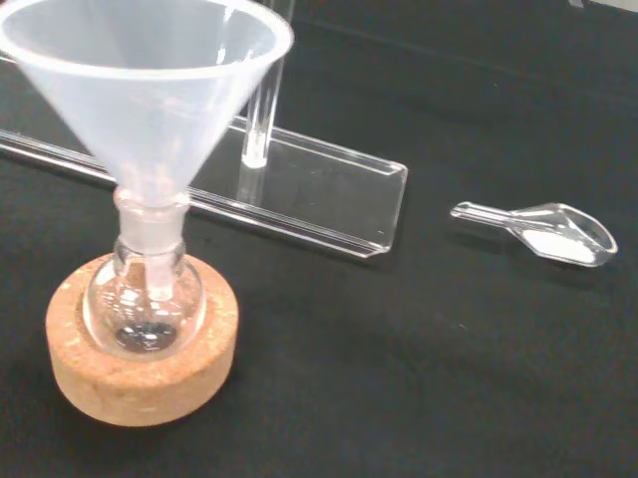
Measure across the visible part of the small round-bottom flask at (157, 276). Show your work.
Real span ≈ 4.2 cm
Edge pixels: (97, 271), (201, 281)
Span in pixels = √((201 - 97)² + (281 - 271)²) = 104 px
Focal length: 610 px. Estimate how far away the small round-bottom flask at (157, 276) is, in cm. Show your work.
Distance = focal length · real span / span in pixels = 610 · 4.2 / 104 = 24.6 cm
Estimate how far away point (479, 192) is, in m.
0.437
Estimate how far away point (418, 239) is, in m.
0.384
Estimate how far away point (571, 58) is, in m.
0.666
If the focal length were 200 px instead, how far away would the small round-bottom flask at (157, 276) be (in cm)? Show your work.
Distance = focal length · real span / span in pixels = 200 · 4.2 / 104 = 8.1 cm
